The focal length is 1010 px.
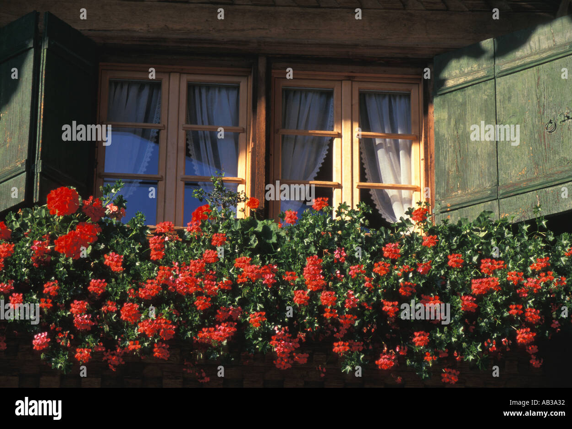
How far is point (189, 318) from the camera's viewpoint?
604 cm

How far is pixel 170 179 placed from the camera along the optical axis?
7.63 meters

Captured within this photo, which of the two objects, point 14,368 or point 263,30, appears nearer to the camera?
point 14,368

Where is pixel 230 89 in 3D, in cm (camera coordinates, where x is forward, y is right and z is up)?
(796, -44, 99)

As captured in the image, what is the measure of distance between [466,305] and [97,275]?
7.44ft

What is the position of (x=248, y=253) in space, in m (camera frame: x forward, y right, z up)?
(6.35, -0.24, -0.24)

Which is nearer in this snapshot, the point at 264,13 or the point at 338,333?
the point at 338,333

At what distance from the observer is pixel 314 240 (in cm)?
641

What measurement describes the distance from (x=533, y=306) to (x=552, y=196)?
1074 millimetres

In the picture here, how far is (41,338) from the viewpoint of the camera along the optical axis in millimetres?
5912

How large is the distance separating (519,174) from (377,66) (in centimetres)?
156

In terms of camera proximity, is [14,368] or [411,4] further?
[411,4]

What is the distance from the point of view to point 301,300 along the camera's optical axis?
602cm

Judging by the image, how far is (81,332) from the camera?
605 cm

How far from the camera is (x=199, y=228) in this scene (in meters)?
6.46

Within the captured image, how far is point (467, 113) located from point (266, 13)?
5.79 feet

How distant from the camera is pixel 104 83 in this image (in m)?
7.89

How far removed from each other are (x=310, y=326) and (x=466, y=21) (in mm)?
3199

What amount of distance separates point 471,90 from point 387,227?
1.20 meters

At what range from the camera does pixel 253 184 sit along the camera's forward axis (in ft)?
24.6

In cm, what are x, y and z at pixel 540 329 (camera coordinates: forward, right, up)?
(615, 155, -70)
